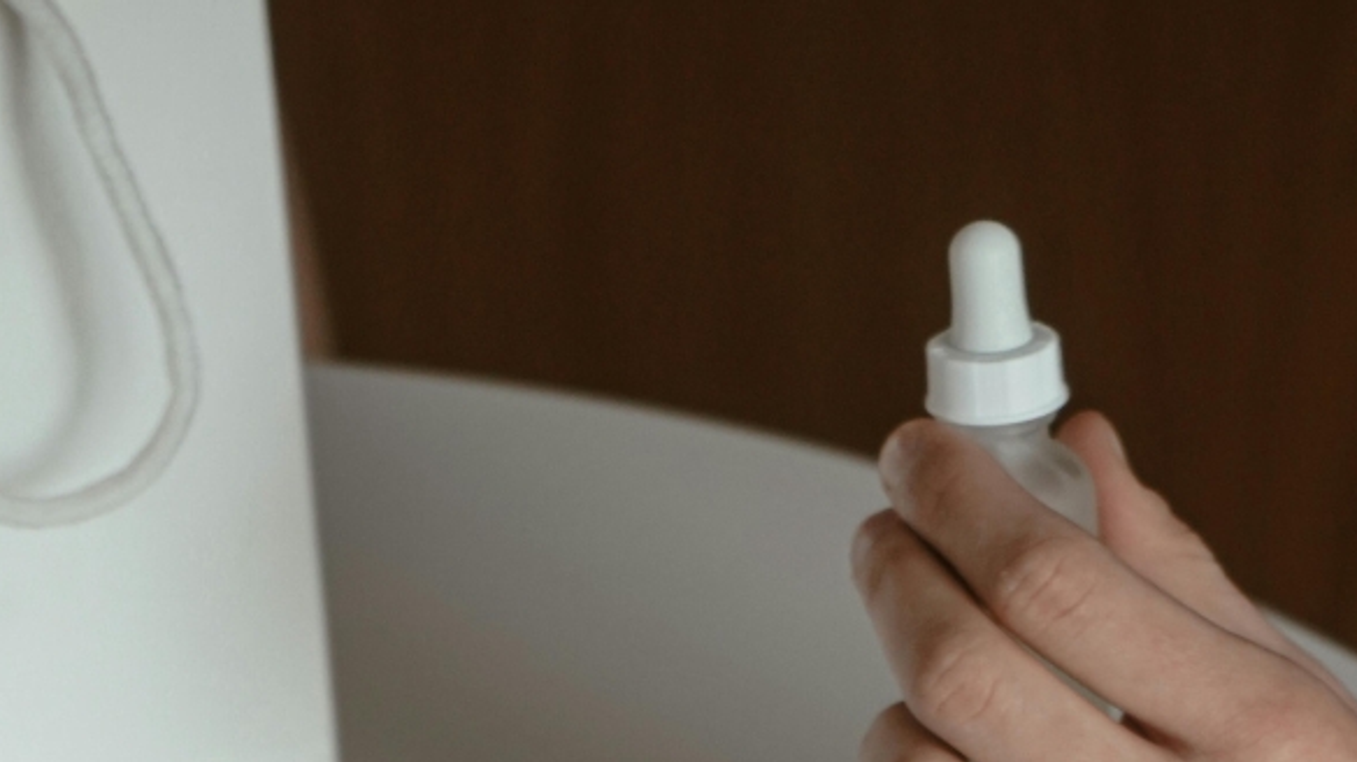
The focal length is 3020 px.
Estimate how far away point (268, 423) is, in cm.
62.1
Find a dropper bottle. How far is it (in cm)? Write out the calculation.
Pixel: (1007, 384)
Edges: (960, 231), (1114, 719)
Span in the image = sqrt((1114 - 960)^2 + (719 - 231)^2) = 512 px
Actual span: about 9.3 cm
Depth = focal length * actual span / span in the image = 3020 * 9.3 / 512 = 54.9 cm
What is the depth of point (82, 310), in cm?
59.7
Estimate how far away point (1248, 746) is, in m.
0.53
